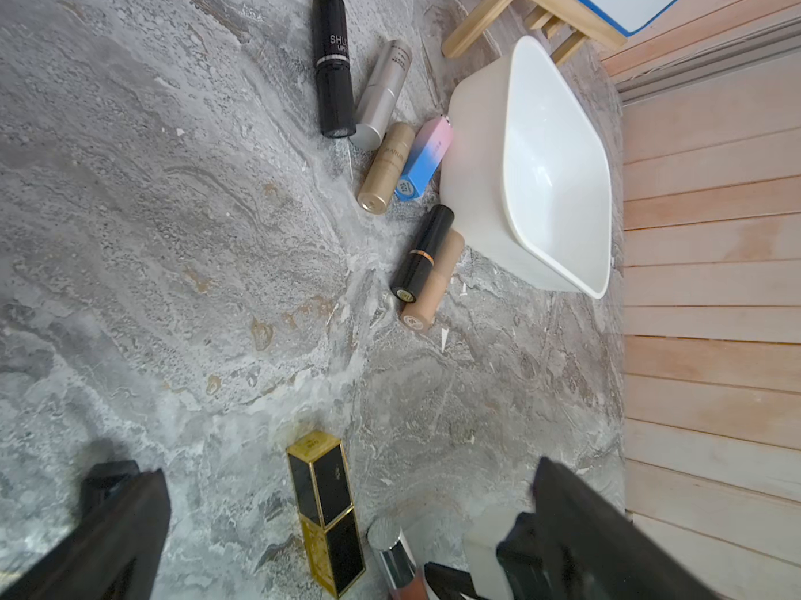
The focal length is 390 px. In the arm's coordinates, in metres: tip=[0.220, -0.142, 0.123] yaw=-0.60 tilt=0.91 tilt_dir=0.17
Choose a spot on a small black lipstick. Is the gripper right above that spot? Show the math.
Small black lipstick: pixel (330, 20)
Where the gripper would land: (186, 403)
Offset right in the image ≈ 0.068 m
Offset up in the image ≈ 0.195 m
Image right, in the arm's axes = (cos(yaw), sin(yaw)) = (cos(-0.60), sin(-0.60)) = (0.825, -0.565)
Image up, in the arm's axes = (-sin(yaw), cos(yaw)) = (0.565, 0.825)
Move = offset right × image right + offset up × image up = 0.068 × (0.825, -0.565) + 0.195 × (0.565, 0.825) = (0.166, 0.122) m
Target = tip + move = (0.220, -0.142) + (0.166, 0.122) = (0.386, -0.020) m
Length of the move = √(0.166² + 0.122²) = 0.206 m
Lined up (within 0.02 m)? 0.206 ≥ 0.02, so no
